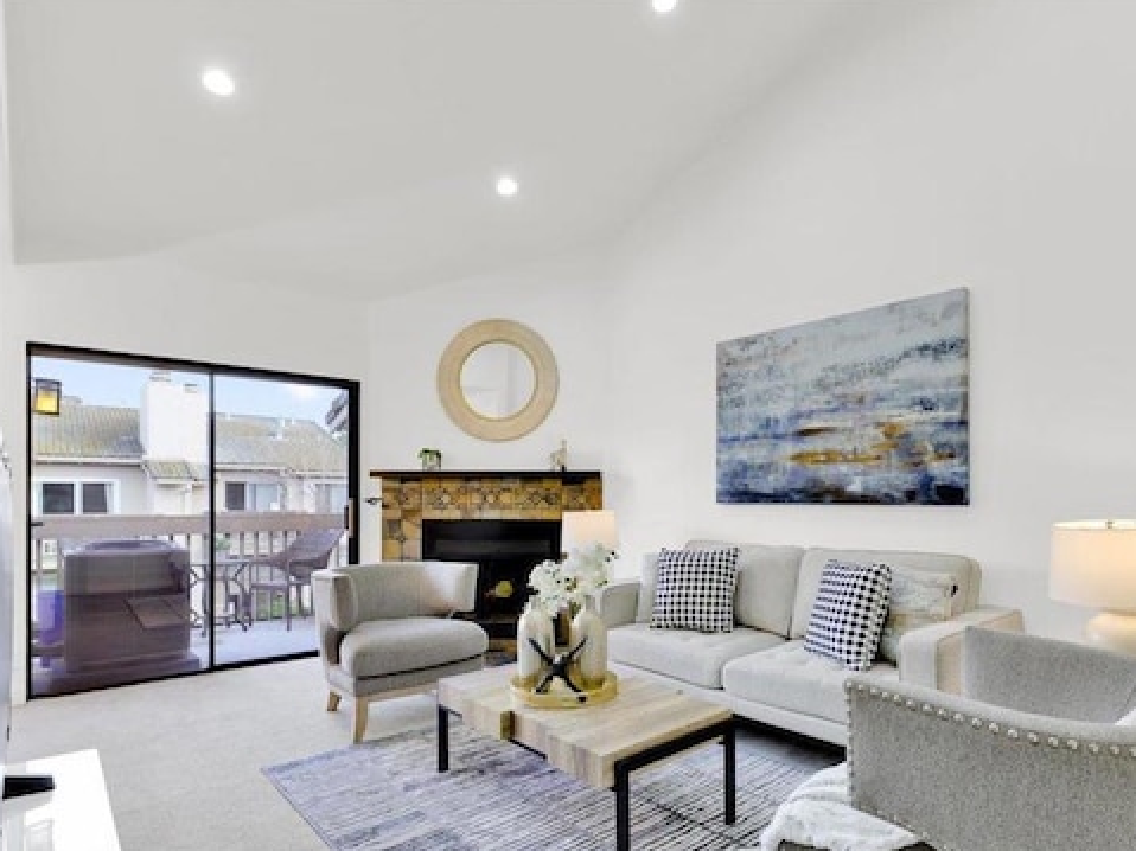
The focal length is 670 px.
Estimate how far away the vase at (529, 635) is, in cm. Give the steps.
Edges: (530, 602), (530, 687)
Real size ≈ 32.7 cm
Size in pixels = 687 - 602 = 85 px
Distance = focal length × real size / size in pixels = 670 × 32.7 / 85 = 257.8 cm
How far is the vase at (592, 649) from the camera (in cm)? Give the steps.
Edges: (588, 606), (590, 689)
Real size ≈ 31.9 cm
Size in pixels = √((590 - 588)² + (689 - 606)²) = 83 px
Distance = focal length × real size / size in pixels = 670 × 31.9 / 83 = 257.5 cm
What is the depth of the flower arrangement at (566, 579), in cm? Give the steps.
Edges: (528, 589), (617, 554)
Real size ≈ 36.4 cm
Size in pixels = √((617 - 528)² + (589 - 554)²) = 96 px
Distance = focal length × real size / size in pixels = 670 × 36.4 / 96 = 254.0 cm
